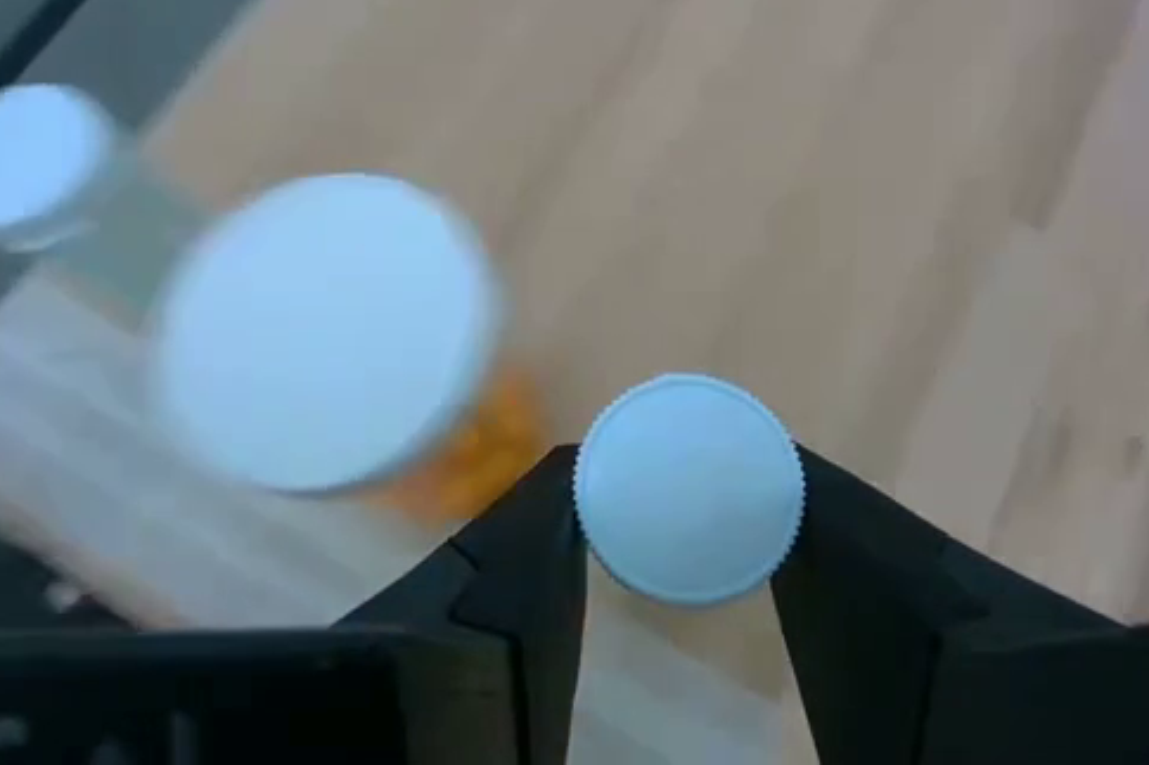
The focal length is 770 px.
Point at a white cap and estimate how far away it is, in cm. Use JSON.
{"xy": [688, 489], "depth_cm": 8.4}
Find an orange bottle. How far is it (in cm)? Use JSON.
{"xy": [325, 363], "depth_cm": 9.6}
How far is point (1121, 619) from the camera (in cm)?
27.3
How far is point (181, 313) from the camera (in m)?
0.101
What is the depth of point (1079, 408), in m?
0.299
